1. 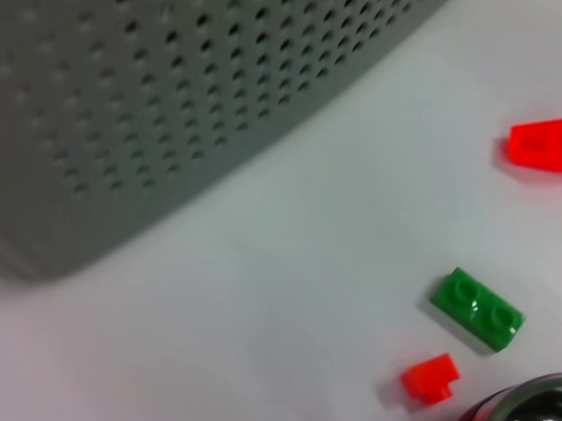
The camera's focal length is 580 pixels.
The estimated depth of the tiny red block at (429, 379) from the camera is 22 cm.
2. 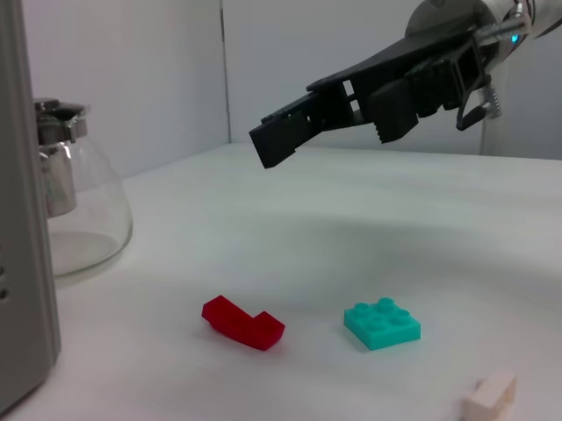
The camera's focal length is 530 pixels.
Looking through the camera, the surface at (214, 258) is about 42 cm away.
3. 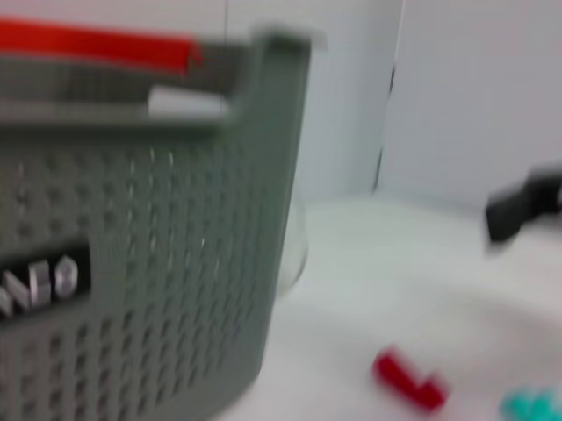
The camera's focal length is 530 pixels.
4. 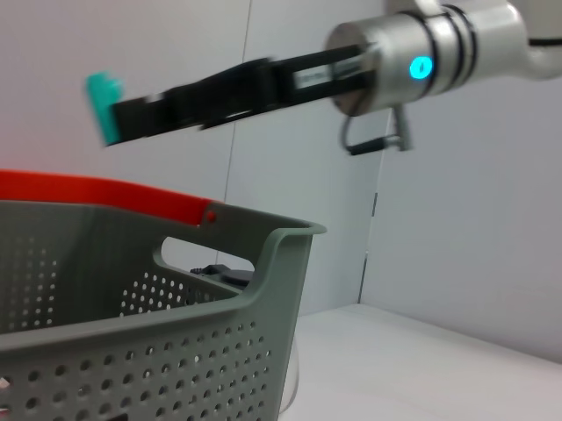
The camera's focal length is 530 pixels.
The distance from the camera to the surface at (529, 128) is 84 cm.
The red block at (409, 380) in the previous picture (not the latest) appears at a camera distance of 34 cm.
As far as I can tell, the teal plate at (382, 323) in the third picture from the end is 29 cm from the camera.
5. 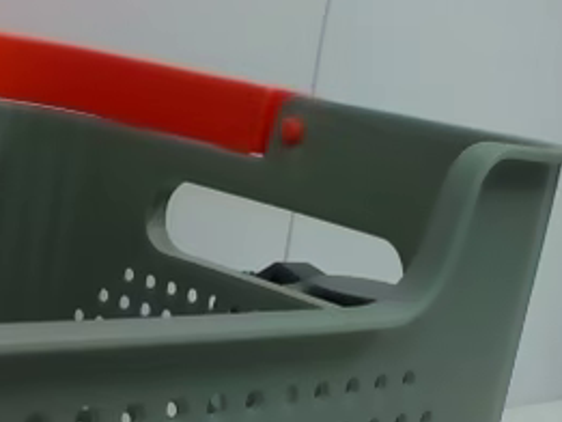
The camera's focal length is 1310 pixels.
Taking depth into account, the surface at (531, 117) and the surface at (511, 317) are 50 cm apart.
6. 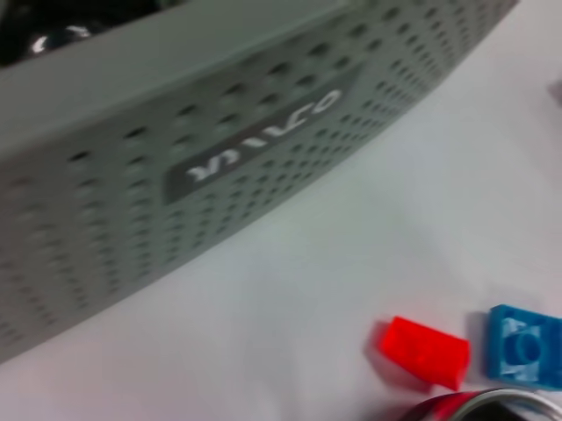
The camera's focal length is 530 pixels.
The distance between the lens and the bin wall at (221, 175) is 15 cm.
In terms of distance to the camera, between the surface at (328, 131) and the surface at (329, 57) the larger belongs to the surface at (328, 131).
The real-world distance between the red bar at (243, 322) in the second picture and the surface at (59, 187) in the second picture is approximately 18 cm.
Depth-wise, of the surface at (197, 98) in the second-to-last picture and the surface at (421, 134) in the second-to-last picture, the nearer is the surface at (421, 134) in the second-to-last picture.
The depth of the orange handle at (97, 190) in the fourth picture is 47 cm.
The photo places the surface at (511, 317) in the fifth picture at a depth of 32 cm.
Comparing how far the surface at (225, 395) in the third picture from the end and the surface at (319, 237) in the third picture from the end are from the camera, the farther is the surface at (319, 237) in the third picture from the end.
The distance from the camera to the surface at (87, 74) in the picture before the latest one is 48 cm.
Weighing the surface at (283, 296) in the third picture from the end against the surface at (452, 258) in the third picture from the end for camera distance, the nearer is the surface at (283, 296) in the third picture from the end.
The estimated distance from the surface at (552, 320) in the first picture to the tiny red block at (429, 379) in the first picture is 6 cm.
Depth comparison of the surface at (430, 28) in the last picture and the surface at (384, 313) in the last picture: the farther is the surface at (384, 313) in the last picture.
